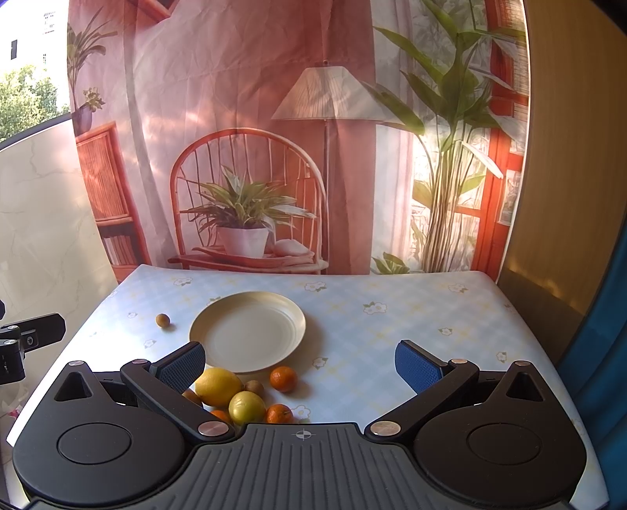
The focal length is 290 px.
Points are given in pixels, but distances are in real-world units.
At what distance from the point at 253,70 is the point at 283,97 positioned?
9.3 centimetres

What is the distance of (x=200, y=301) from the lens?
0.589 metres

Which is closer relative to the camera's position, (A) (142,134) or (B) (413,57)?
(B) (413,57)

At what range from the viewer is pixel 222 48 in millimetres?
484

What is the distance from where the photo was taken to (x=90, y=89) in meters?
0.526

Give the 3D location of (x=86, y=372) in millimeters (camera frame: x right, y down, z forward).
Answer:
(-68, 31, 72)

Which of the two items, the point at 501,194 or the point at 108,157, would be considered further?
the point at 108,157

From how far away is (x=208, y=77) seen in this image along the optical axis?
1.718 feet

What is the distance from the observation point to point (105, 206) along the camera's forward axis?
735 millimetres

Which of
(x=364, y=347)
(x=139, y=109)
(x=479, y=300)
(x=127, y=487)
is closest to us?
(x=127, y=487)

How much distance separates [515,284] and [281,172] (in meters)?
0.702

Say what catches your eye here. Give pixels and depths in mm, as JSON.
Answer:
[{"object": "tangerine", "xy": [283, 379], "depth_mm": 381}]

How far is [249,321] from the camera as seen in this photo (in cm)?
51.9

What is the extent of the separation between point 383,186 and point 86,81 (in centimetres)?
86.3

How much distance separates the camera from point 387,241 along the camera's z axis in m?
0.714

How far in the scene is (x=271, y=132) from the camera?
58.7 cm

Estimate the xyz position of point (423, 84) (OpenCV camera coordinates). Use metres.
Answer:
(0.267, -0.411, 0.491)

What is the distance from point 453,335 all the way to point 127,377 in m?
0.503
